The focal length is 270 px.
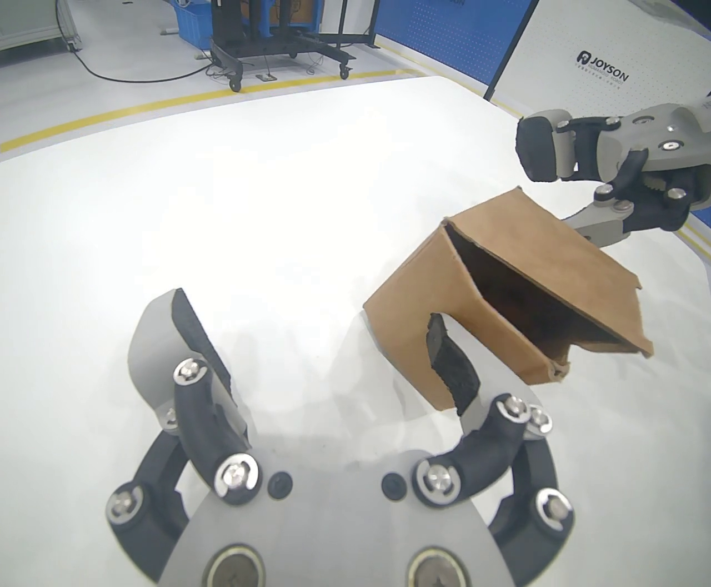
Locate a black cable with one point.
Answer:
(129, 81)

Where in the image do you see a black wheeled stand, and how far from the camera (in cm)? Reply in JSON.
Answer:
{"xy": [278, 38], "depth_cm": 189.0}

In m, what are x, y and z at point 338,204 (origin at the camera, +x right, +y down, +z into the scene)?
(-0.002, -0.082, 0.233)

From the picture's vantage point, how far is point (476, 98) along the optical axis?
49.5cm

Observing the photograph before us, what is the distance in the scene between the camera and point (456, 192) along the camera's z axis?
29.1 centimetres

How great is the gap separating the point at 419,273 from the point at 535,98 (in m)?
3.221

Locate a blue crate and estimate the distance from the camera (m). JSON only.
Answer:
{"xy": [191, 22], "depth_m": 1.876}

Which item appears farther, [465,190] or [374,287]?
[465,190]

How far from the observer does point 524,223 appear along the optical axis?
121mm

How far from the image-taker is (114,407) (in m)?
0.119

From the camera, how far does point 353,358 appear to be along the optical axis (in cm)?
15.9

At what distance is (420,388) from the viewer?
153 mm

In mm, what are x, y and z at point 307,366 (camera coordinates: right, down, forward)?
(-18, 38, 150)

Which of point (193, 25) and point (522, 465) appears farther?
point (193, 25)

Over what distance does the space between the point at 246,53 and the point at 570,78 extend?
8.348 feet

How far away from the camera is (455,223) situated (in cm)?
11.4

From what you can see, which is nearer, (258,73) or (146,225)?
(146,225)

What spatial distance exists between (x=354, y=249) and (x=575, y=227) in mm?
136

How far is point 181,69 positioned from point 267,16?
0.811 m

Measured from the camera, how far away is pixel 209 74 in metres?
1.735
